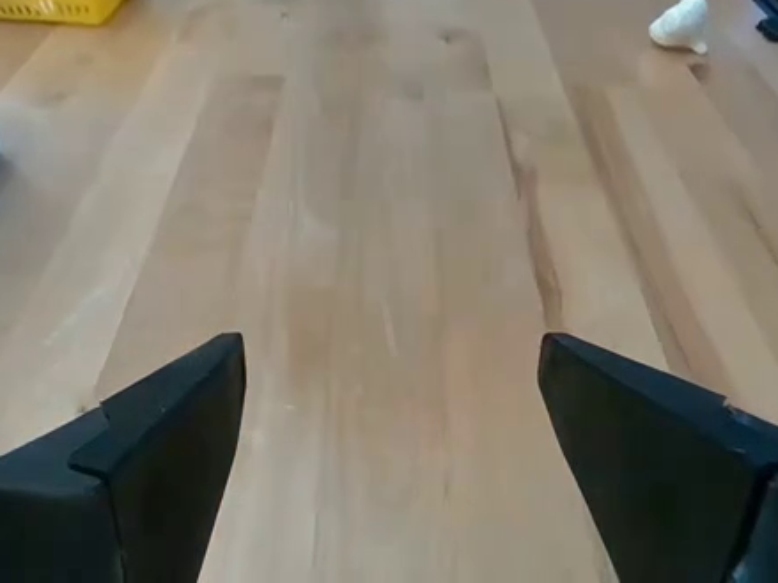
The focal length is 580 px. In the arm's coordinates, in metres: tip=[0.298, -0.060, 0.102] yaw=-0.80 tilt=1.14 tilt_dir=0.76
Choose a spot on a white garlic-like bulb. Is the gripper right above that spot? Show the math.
White garlic-like bulb: pixel (677, 31)
Going straight down, the gripper lands at: (366, 565)
Offset right in the image ≈ 0.233 m
Offset up in the image ≈ 0.346 m
Image right, in the arm's axes = (cos(yaw), sin(yaw)) = (cos(-0.80), sin(-0.80)) = (0.697, -0.717)
Image up, in the arm's axes = (-sin(yaw), cos(yaw)) = (0.717, 0.697)
Move = offset right × image right + offset up × image up = 0.233 × (0.697, -0.717) + 0.346 × (0.717, 0.697) = (0.410, 0.074) m
New position = tip + move = (0.298, -0.060) + (0.410, 0.074) = (0.708, 0.014) m
Distance to move = √(0.410² + 0.074²) = 0.417 m
Lined up (within 0.02 m)? 0.417 ≥ 0.02, so no
